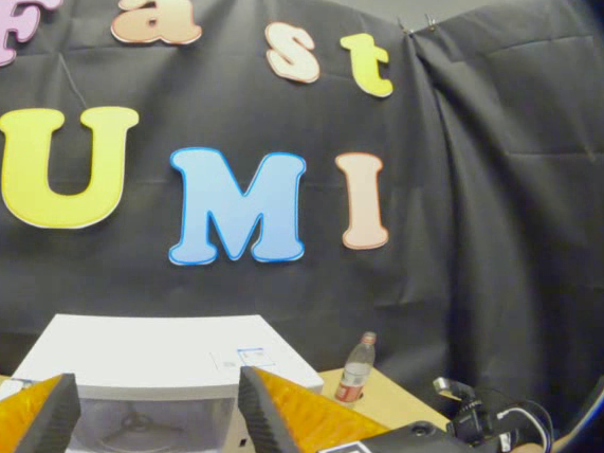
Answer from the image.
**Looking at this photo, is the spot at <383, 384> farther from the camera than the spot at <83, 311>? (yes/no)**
Yes

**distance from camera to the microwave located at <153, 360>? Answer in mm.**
429 mm

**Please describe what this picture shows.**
The picture shows a white, box-shaped appliance resembling a microwave and a clear plastic bottle on a light tan tabletop, in front of a black curtain bearing colorful letters that read "Fast UMI", with the orange and dark fingers of a gripper in the foreground.

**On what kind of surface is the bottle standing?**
A light tan tabletop.

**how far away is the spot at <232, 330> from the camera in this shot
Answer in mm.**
596 mm

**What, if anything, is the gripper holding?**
The gripper does not appear to be holding anything.

